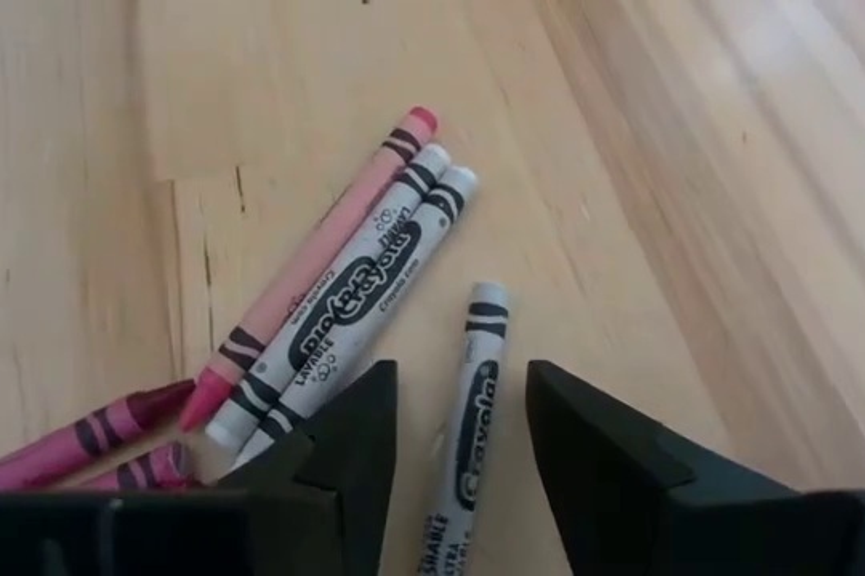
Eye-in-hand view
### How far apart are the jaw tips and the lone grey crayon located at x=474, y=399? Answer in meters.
0.006 m

